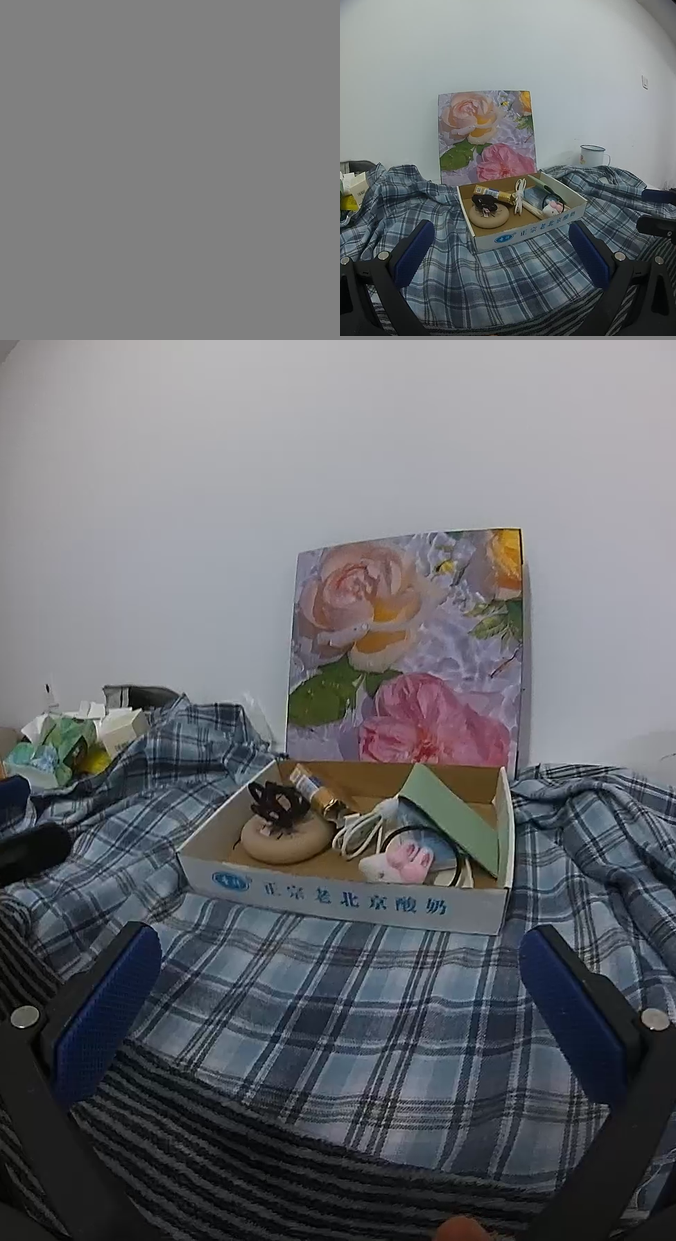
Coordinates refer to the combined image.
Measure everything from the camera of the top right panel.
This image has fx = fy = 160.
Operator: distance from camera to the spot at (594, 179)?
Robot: ~0.425 metres
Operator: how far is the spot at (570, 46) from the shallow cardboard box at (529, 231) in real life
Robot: ~0.774 metres
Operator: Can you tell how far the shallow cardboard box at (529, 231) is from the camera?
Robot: ~0.257 metres
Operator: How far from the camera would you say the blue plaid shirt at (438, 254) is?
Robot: ~0.218 metres
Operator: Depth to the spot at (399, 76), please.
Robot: ~0.405 metres
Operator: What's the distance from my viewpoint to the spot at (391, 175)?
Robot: ~0.352 metres
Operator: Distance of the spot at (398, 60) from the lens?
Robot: ~0.384 metres
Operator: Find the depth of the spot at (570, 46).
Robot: ~0.550 metres
